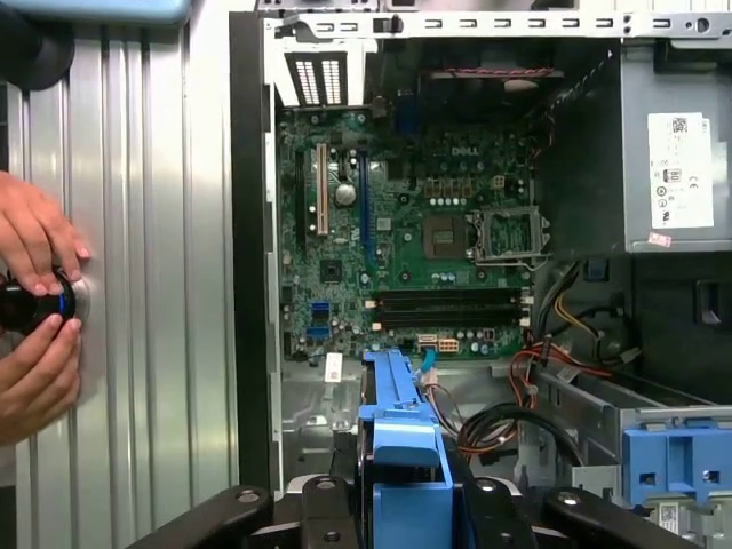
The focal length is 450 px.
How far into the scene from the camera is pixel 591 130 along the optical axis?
0.339m

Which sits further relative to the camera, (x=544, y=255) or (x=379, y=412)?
(x=544, y=255)

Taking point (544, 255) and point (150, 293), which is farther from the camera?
point (150, 293)

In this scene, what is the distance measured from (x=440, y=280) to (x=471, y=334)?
0.193 feet

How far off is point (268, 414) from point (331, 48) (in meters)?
0.249

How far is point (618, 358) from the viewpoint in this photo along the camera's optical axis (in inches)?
17.40

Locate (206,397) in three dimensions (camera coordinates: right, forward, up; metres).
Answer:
(-0.160, 0.451, -0.117)

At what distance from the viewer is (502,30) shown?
0.284m

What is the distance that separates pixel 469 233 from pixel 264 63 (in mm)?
243

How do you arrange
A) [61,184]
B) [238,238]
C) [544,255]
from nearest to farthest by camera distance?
1. [238,238]
2. [544,255]
3. [61,184]

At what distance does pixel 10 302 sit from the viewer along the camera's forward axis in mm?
396

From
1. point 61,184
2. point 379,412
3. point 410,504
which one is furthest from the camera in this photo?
point 61,184

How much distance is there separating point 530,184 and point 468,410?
231mm

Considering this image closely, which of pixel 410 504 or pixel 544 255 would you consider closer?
pixel 410 504

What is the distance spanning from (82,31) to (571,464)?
59.6cm

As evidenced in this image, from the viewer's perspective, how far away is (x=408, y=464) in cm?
12.0

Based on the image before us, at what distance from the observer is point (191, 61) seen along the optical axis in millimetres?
450

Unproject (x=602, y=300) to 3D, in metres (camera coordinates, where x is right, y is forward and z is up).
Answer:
(0.238, 0.452, -0.020)

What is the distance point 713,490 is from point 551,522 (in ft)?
0.890

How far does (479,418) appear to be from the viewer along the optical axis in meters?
0.409

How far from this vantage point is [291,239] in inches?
17.08

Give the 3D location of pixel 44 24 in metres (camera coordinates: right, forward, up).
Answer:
(-0.311, 0.433, 0.248)

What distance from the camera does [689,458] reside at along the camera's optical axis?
0.289m
